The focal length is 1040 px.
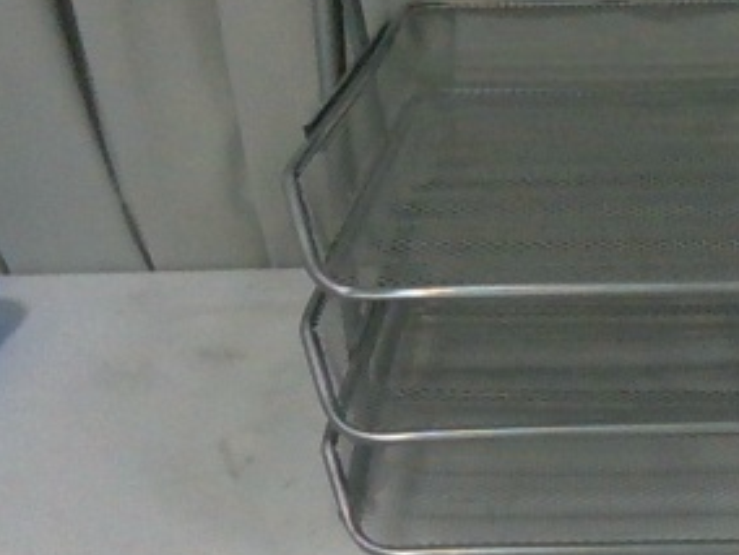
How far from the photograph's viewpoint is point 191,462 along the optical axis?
56.6cm

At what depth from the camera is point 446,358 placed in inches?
24.23

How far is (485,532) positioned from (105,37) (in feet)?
1.293

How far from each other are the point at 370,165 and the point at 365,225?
6.8 centimetres

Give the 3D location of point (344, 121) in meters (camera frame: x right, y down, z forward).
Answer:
(-0.009, -0.068, 0.467)

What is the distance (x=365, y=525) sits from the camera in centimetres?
50.4

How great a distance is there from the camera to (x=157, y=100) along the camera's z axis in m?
0.703

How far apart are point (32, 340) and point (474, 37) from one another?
0.339 metres

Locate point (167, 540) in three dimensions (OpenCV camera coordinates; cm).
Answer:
(-9.6, 12.7, 51.3)

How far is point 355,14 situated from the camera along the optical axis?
61.7cm

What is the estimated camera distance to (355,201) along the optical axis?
1.556 ft

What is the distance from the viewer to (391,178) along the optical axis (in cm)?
69.5

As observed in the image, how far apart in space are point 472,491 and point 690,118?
29.7 centimetres

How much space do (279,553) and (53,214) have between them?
1.160 ft

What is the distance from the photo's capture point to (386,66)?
0.666 metres

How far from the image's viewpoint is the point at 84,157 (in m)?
0.727

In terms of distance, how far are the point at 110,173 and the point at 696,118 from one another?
0.392m

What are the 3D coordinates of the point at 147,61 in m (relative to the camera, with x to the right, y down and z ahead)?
(-0.136, -0.134, 0.690)
